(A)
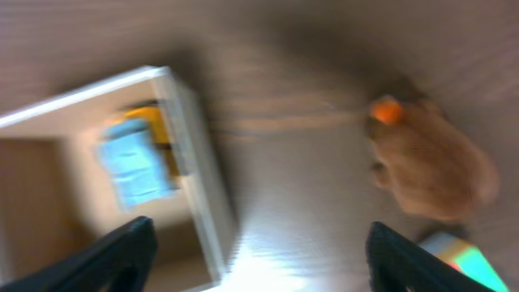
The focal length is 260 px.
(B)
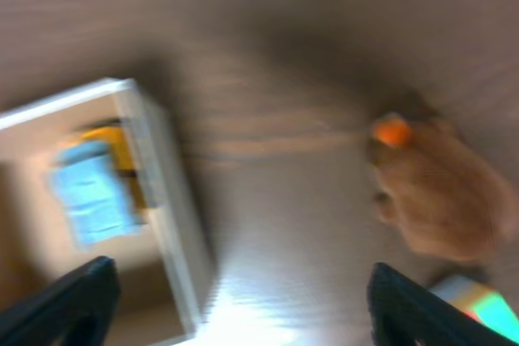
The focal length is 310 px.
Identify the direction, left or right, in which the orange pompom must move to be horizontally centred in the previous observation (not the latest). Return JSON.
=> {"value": "left"}
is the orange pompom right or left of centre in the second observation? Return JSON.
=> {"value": "right"}
